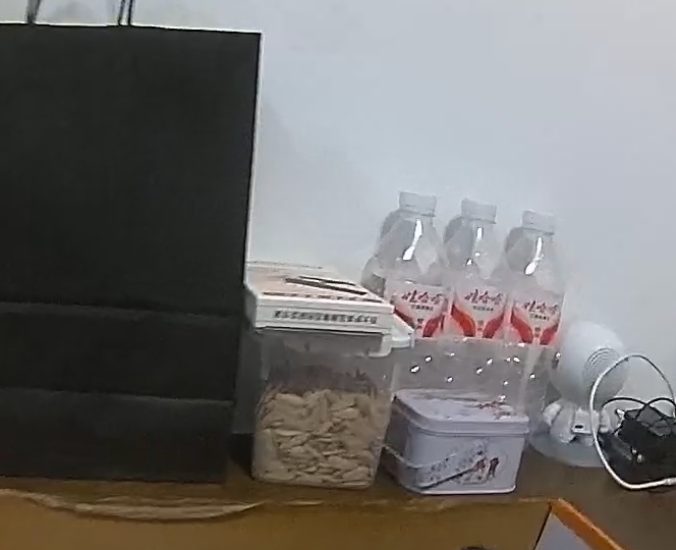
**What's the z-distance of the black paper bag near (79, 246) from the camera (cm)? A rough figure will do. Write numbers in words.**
Fifty centimetres.

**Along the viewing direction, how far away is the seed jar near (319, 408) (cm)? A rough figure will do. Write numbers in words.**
Fifty-five centimetres.

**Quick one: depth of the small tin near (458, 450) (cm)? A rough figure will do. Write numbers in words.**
Fifty-eight centimetres.

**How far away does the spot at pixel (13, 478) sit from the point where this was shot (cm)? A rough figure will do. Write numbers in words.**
Fifty centimetres.

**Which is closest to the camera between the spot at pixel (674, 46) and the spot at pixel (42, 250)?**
The spot at pixel (42, 250).

